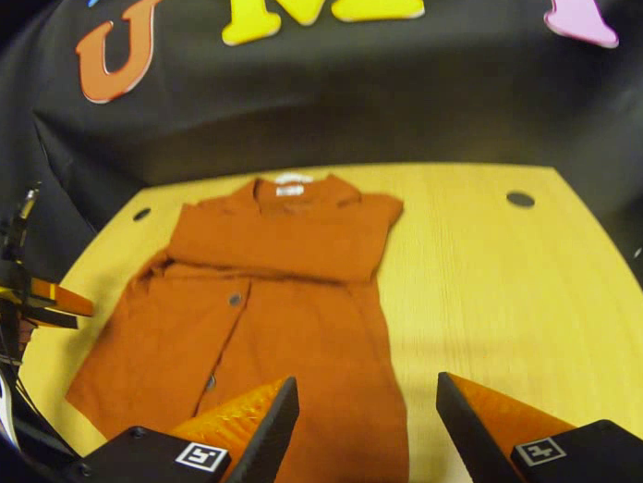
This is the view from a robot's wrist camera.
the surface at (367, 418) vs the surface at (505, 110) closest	The surface at (367, 418)
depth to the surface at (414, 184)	21.4 inches
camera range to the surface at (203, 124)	23.7 inches
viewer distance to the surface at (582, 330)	9.5 inches
